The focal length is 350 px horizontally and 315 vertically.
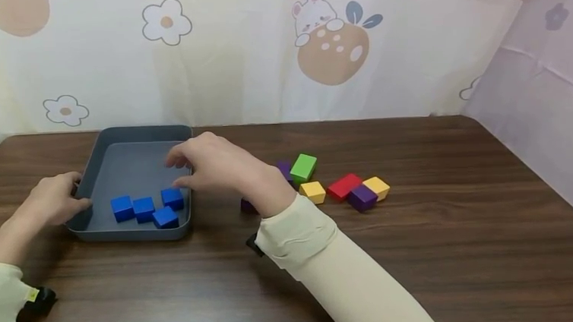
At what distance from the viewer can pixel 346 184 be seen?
24.61 inches

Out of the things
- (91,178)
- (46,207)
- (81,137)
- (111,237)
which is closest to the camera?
(46,207)

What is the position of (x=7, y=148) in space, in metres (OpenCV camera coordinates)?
(-0.565, -0.025, 0.621)

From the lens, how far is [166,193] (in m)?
0.545

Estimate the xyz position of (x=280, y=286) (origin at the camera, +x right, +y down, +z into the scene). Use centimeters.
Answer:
(-1.0, 18.5, 49.4)

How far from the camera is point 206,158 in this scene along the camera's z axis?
0.425m

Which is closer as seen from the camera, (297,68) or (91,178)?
(91,178)

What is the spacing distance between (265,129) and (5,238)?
509mm

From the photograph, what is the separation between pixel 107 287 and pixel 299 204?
0.947 ft

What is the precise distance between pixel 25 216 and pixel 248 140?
1.377 feet

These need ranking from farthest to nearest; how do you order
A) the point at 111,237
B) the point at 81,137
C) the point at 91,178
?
1. the point at 81,137
2. the point at 91,178
3. the point at 111,237

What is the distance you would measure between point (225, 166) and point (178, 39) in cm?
32.5

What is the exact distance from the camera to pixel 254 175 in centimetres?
41.1

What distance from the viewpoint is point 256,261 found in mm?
515

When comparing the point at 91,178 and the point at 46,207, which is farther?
the point at 91,178

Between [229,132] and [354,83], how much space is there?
0.268 meters

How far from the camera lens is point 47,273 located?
444 mm

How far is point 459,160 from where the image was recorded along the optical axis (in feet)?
2.399

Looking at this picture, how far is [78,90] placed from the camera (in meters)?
0.611

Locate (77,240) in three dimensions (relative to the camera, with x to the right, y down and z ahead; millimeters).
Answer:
(-316, 138, 497)

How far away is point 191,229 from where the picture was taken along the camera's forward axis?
1.762ft

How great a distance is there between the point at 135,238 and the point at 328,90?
483 millimetres
